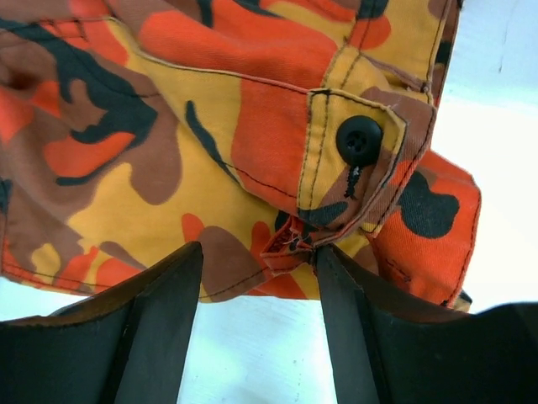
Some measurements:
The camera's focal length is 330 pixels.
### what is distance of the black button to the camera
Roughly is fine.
Estimated at 0.12 meters.

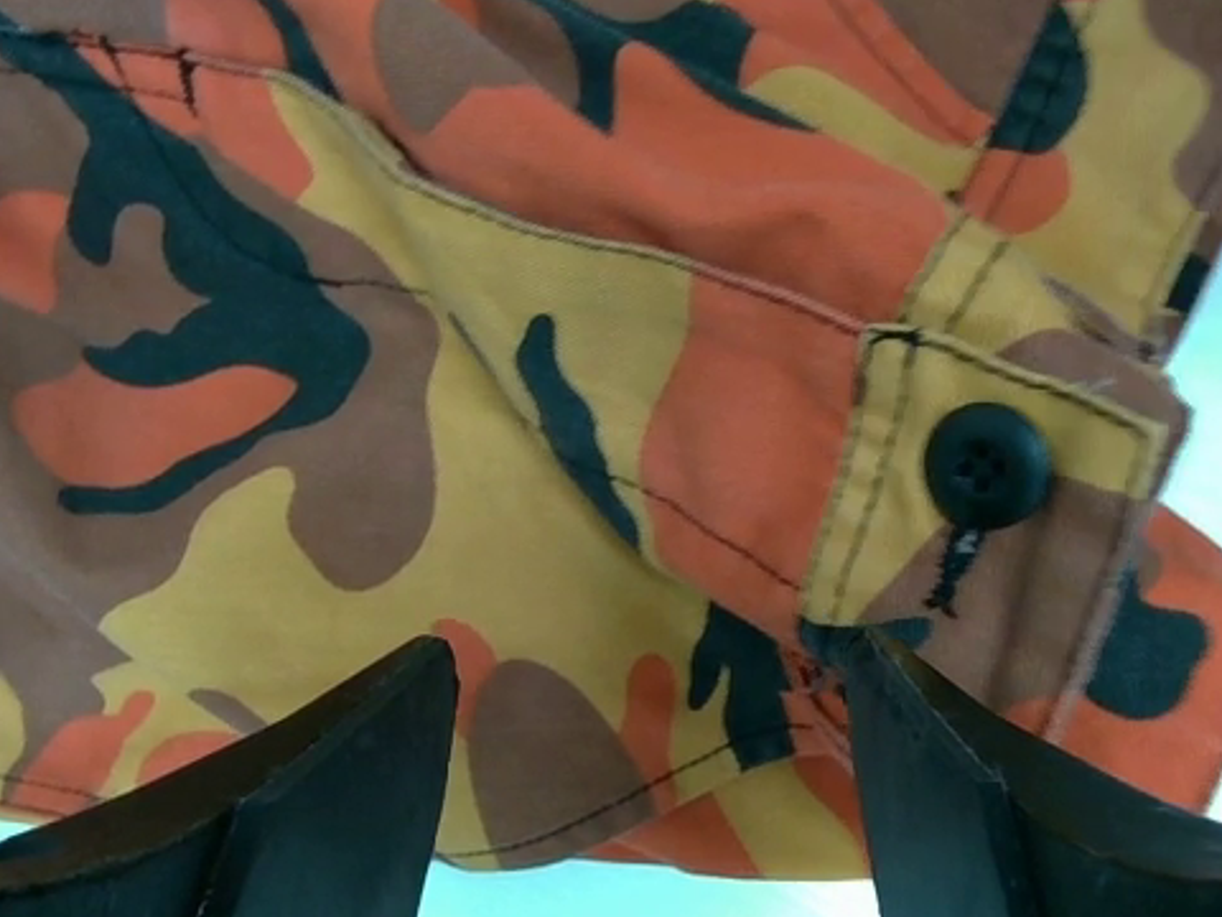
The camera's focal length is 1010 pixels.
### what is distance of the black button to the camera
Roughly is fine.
Estimated at 0.14 meters.

